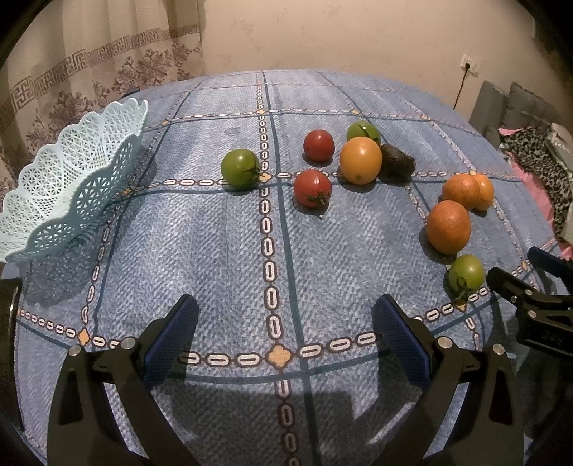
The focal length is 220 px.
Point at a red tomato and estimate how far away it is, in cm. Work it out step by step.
Position in the image: (313, 188)
Edge pixels: (312, 169), (312, 208)
Apparent size = 208 - 169 = 39 px
Physical size ~ 2.7 cm
Distance from the camera = focal length * physical size / apparent size = 220 * 2.7 / 39 = 15.2 cm
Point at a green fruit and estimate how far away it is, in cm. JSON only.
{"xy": [239, 165], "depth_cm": 14.9}
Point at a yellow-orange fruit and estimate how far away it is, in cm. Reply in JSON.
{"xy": [448, 225], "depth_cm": 11.6}
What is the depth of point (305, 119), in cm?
23.6
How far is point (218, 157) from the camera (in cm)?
18.9
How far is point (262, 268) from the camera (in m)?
0.128
